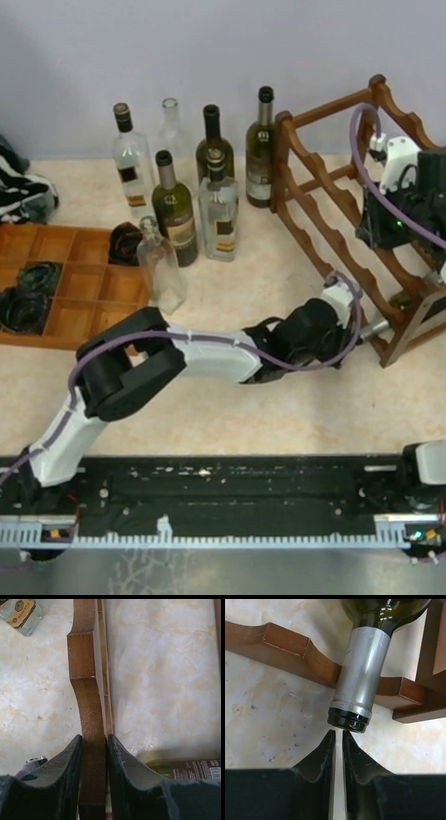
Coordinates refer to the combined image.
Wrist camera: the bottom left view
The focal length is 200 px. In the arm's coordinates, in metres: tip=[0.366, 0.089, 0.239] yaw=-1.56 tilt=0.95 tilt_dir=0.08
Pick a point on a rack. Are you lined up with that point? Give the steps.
Rack: pixel (83, 659)
Going straight down, the gripper lands at: (96, 738)
Offset right in the image ≈ -0.003 m
Offset up in the image ≈ 0.046 m
Image right, in the arm's axes = (cos(yaw), sin(yaw)) = (cos(-1.56), sin(-1.56)) = (0.011, -1.000)
Image up, in the arm's axes = (-sin(yaw), cos(yaw)) = (1.000, 0.011)
Move = offset right × image right + offset up × image up = -0.003 × (0.011, -1.000) + 0.046 × (1.000, 0.011) = (0.046, 0.004) m
Target = tip + move = (0.366, 0.089) + (0.046, 0.004) = (0.412, 0.093) m
Length of the move = √(0.046² + 0.004²) = 0.046 m
Lined up (within 0.02 m)? 0.046 ≥ 0.02, so no
